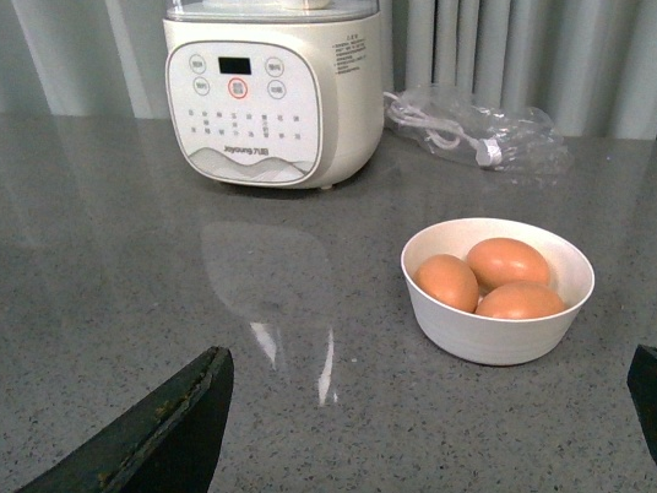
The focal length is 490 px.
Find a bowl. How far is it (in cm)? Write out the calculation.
Position in the image: (483, 340)
Edge pixels: (408, 291), (591, 291)
Apparent span = 591 - 408 = 183 px
Actual span ≈ 10.7 cm
Depth = focal length * actual span / apparent span = 490 * 10.7 / 183 = 28.7 cm
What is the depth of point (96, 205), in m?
0.48
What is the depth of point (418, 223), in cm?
45.4
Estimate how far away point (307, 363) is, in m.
0.29
